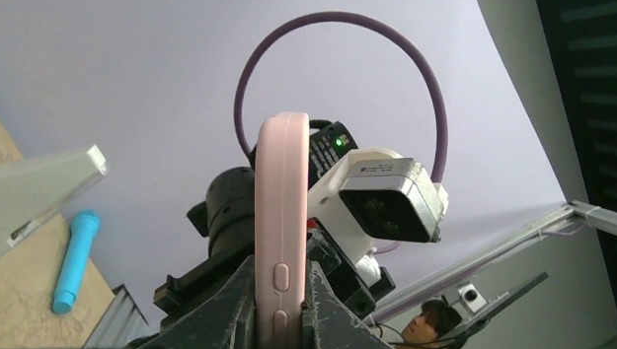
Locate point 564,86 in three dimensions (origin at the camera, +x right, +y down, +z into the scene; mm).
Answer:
(1471, -507, 2460)

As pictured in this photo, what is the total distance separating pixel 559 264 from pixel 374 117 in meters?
2.57

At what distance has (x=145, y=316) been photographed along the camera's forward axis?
2.754 feet

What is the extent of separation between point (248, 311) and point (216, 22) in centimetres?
75.4

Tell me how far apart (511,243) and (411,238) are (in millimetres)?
783

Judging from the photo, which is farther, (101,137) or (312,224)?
(101,137)

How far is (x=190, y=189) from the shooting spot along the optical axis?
806 mm

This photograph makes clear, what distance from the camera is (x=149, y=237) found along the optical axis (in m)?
0.81

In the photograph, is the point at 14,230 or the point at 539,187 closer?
the point at 14,230

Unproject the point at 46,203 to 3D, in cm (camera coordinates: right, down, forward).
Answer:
(-30.4, 3.4, 48.5)

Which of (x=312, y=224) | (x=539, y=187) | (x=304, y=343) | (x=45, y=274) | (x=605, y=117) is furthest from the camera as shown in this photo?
(x=605, y=117)

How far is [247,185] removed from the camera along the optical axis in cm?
30.0

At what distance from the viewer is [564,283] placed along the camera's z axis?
2.81 m

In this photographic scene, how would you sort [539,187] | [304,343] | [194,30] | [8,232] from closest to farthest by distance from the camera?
[304,343] → [8,232] → [194,30] → [539,187]

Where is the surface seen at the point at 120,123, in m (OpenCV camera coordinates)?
(-0.340, -0.091, 0.768)

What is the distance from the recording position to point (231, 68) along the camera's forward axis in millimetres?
786

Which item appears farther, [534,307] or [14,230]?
[534,307]

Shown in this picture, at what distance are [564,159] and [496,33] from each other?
87.7 cm

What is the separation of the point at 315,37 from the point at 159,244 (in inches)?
19.52

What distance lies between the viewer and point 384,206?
0.21 meters

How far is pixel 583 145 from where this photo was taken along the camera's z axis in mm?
2558

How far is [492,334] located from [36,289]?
2.85m

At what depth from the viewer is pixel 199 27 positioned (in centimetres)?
76.6
